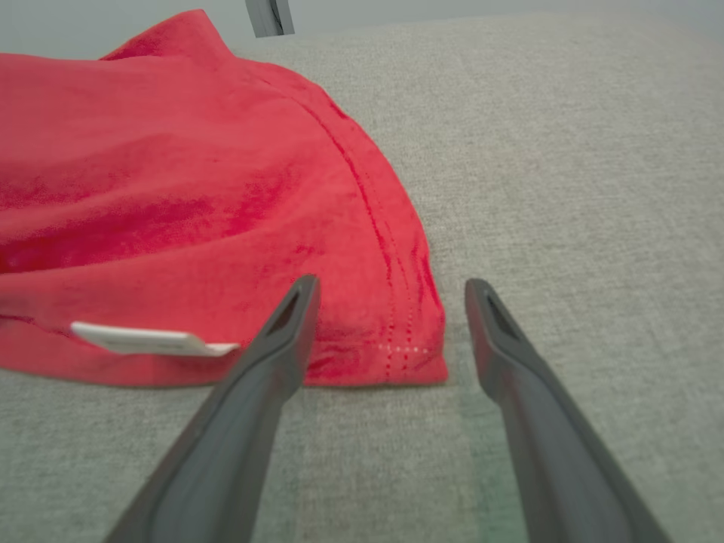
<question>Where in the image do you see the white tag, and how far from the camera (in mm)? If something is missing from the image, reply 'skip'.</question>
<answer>column 149, row 340, 107 mm</answer>
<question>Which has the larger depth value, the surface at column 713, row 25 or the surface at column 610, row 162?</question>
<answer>surface at column 713, row 25</answer>
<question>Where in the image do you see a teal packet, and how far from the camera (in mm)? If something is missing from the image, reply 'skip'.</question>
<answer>skip</answer>
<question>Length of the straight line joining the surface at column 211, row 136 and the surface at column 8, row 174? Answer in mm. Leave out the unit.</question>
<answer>75</answer>
